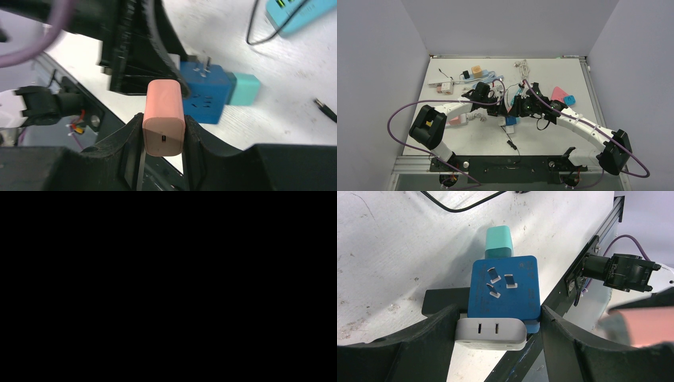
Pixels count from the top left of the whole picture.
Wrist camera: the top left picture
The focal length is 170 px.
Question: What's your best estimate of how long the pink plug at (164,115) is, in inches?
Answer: 2.2 in.

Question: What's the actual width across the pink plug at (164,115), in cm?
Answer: 2.5 cm.

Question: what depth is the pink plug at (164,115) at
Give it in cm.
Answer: 10.5 cm.

